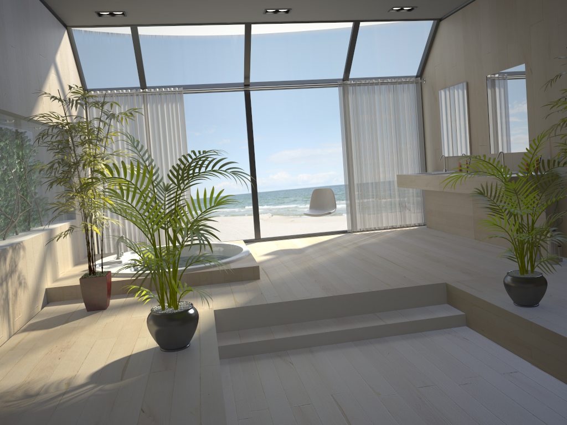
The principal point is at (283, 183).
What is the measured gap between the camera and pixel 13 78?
3752mm

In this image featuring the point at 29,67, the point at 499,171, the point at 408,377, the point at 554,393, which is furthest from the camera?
the point at 29,67

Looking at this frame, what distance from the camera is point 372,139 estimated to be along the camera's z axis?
22.2 ft

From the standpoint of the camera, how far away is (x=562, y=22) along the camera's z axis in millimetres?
4277

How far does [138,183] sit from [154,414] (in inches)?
177

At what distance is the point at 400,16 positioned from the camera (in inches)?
239

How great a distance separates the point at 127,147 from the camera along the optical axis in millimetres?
6218

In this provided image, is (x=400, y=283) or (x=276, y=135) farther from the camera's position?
(x=276, y=135)

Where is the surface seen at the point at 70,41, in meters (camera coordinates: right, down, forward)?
(-2.47, -1.64, 5.66)

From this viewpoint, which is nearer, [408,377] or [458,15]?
[408,377]

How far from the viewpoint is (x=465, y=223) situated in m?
5.83

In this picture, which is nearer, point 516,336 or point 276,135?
point 516,336

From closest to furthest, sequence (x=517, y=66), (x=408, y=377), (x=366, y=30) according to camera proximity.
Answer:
(x=408, y=377), (x=517, y=66), (x=366, y=30)

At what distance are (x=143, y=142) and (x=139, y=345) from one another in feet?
12.2

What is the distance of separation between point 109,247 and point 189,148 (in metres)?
10.5

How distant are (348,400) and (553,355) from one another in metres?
1.18

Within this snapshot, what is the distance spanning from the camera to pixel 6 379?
8.46ft

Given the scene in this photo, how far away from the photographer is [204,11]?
17.6 ft

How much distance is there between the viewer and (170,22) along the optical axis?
5666mm

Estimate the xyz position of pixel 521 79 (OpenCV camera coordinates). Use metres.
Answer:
(2.36, -1.03, 4.87)

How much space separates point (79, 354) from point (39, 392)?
474 millimetres

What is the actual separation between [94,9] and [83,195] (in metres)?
2.34

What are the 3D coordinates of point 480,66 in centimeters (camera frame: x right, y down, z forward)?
(222, -131, 552)
